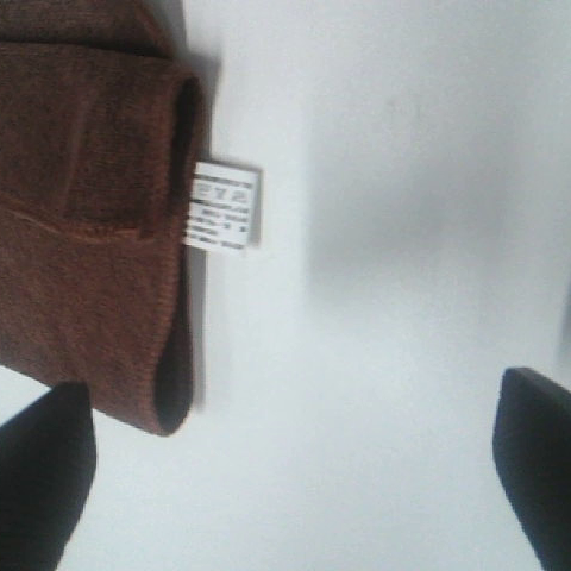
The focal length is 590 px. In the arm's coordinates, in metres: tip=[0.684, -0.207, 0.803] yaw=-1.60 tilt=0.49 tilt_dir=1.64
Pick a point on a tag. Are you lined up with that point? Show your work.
Tag: pixel (223, 206)
Where the gripper would land: (379, 306)
Error right in the picture ≈ -0.052 m
Error up in the picture ≈ 0.021 m
Picture right, in the arm's axes = (cos(yaw), sin(yaw)) = (cos(-1.60), sin(-1.60)) = (-0.029, -1.000)
Picture up, in the arm's axes = (-sin(yaw), cos(yaw)) = (1.000, -0.029)
Move = error right × picture right + error up × picture up = -0.052 × (-0.029, -1.000) + 0.021 × (1.000, -0.029) = (0.023, 0.051) m
Target = tip + move = (0.684, -0.207) + (0.023, 0.051) = (0.707, -0.156) m
Distance to move = √(0.023² + 0.051²) = 0.056 m
Lined up (within 0.02 m)? 0.056 ≥ 0.02, so no
